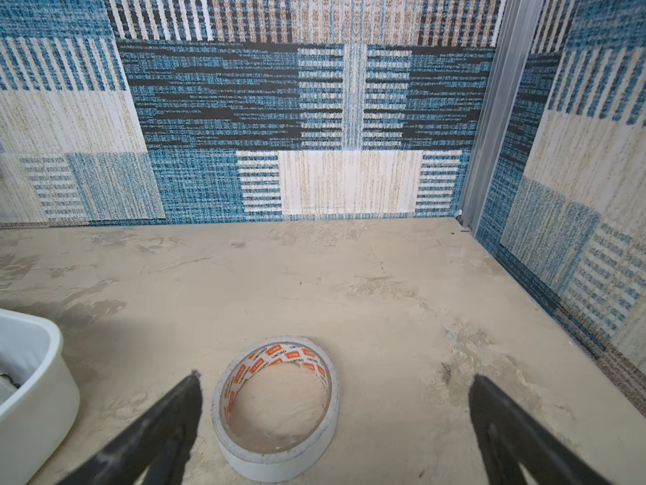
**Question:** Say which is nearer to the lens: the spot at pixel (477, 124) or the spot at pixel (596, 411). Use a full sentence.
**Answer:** Measured from the camera, the closer of the spot at pixel (477, 124) and the spot at pixel (596, 411) is the spot at pixel (596, 411).

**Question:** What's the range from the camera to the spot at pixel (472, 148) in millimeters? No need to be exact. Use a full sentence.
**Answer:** The distance from the camera to the spot at pixel (472, 148) is 472 mm.

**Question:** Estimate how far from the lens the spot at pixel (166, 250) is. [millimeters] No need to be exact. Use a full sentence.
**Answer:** In this image, the depth of the spot at pixel (166, 250) is roughly 413 mm.

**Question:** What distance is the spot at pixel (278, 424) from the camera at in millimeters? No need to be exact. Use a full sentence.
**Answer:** The z-distance from the camera to the spot at pixel (278, 424) is 212 mm.

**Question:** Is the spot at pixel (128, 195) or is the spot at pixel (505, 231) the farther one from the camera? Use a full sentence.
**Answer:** In terms of distance to the camera, between the spot at pixel (128, 195) and the spot at pixel (505, 231) the larger belongs to the spot at pixel (128, 195).

